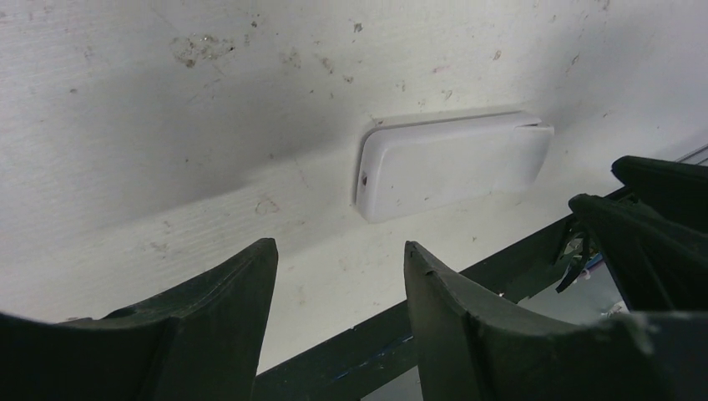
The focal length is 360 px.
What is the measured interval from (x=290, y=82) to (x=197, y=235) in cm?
8.6

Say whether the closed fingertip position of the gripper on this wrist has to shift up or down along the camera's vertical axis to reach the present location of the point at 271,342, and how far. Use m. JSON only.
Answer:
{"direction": "down", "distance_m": 0.079}

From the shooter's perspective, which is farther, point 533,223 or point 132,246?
point 533,223

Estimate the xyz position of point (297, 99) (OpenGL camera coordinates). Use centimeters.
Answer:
(-2.4, 4.7, -16.2)

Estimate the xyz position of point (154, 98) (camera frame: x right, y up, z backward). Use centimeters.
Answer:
(-7.4, 4.0, -13.4)

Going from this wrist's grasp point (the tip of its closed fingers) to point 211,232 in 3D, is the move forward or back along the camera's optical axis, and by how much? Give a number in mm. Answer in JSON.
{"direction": "forward", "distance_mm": 29}

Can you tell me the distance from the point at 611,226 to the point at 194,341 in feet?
0.683

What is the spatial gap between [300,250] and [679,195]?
0.707ft

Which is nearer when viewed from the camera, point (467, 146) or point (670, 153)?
point (467, 146)

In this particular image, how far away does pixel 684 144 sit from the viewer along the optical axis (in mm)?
432

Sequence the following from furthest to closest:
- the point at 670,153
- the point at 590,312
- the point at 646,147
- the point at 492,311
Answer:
the point at 590,312 → the point at 670,153 → the point at 646,147 → the point at 492,311

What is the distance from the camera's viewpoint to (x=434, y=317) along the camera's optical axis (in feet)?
0.304

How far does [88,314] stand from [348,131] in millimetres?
153

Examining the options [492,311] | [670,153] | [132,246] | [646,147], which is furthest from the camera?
[670,153]

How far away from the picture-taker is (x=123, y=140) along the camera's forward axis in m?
0.136

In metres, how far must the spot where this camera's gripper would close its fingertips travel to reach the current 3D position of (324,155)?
0.056

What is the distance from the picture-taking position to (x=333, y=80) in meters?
0.165

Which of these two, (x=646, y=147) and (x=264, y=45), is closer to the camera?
(x=264, y=45)

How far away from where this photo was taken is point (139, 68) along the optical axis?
0.414 ft

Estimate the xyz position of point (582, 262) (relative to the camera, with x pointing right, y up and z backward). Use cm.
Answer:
(29.5, -7.4, -45.8)

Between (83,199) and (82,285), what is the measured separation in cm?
4.6

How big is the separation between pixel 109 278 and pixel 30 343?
14.7 cm

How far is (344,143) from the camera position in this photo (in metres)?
0.188

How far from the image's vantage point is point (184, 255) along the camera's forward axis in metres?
0.178

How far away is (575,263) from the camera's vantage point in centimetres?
46.1

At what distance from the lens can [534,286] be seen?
45.2 centimetres

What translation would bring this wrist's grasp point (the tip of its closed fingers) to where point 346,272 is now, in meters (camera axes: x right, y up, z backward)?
(0.002, -0.030, -0.100)
